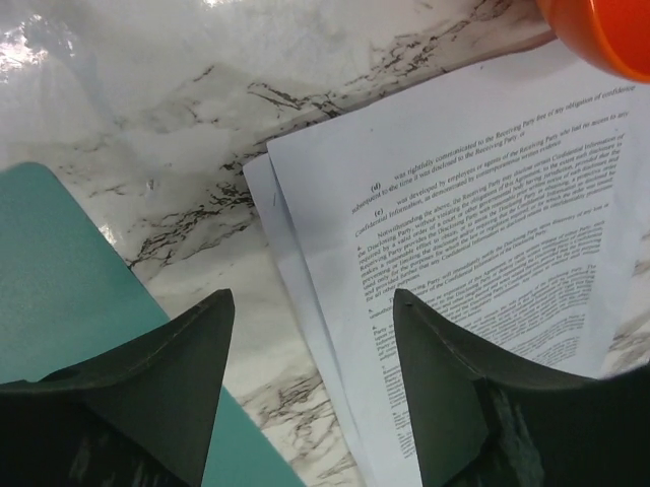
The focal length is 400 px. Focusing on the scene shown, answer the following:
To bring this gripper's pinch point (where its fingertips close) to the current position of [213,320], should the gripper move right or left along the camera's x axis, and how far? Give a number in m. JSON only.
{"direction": "left", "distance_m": 0.029}

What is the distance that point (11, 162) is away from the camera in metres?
0.12

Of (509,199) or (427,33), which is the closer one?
(427,33)

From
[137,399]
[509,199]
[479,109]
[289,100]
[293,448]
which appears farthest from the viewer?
[293,448]

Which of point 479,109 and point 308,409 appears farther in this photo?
point 308,409

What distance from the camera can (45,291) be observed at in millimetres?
146

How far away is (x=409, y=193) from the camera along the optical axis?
0.19m

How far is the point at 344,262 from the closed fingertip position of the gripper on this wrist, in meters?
0.04

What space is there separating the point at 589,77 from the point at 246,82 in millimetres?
169

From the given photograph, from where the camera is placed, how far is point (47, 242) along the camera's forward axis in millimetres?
138

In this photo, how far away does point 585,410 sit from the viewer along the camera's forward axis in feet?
0.14

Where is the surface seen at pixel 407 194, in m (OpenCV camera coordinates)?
(0.037, -0.024, 0.185)

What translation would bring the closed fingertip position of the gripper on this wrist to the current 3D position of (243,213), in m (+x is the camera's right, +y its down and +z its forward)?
(-0.028, -0.033, 0.012)

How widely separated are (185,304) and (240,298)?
2.3 centimetres

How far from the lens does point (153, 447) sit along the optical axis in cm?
8.1

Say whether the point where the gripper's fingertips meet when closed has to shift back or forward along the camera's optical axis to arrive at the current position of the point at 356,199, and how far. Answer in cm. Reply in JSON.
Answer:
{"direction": "forward", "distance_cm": 2.4}

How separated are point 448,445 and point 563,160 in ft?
0.62

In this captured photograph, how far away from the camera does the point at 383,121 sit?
0.16 meters

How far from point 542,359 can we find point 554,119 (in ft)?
0.65

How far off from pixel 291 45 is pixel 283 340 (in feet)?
0.44

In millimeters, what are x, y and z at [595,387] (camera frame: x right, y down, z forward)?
(28, 15, 41)

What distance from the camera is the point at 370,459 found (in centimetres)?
28.1

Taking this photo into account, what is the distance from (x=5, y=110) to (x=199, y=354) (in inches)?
3.68

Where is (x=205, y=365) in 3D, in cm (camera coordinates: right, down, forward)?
(-3.5, 3.5, 11.5)

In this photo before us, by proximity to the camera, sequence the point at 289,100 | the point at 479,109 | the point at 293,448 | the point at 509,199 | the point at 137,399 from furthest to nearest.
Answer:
the point at 293,448
the point at 509,199
the point at 479,109
the point at 289,100
the point at 137,399

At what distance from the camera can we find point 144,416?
0.253 feet

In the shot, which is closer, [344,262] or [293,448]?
[344,262]
